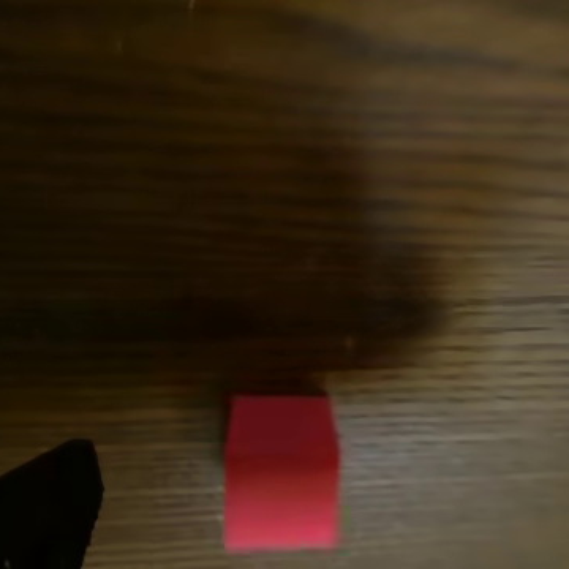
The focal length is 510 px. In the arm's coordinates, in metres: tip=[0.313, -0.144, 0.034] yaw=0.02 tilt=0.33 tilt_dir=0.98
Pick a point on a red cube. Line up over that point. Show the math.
Red cube: pixel (280, 471)
Spot straight below the gripper: (327, 417)
Gap right in the picture ≈ -0.012 m
Gap up in the picture ≈ -0.008 m
Picture right, in the arm's axes = (cos(yaw), sin(yaw)) = (cos(0.02), sin(0.02)) = (1.000, 0.020)
Picture up, in the arm's axes = (-sin(yaw), cos(yaw)) = (-0.020, 1.000)
Move = gap right * picture right + gap up * picture up = -0.012 * (1.000, 0.020) + (-0.008) * (-0.020, 1.000) = (-0.012, -0.008) m
Goal = tip + move = (0.313, -0.144) + (-0.012, -0.008) = (0.301, -0.152) m
Distance to move = sqrt((-0.012)^2 + (-0.008)^2) = 0.014 m
Lined up already (within 0.02 m)? 0.014 < 0.02, so yes
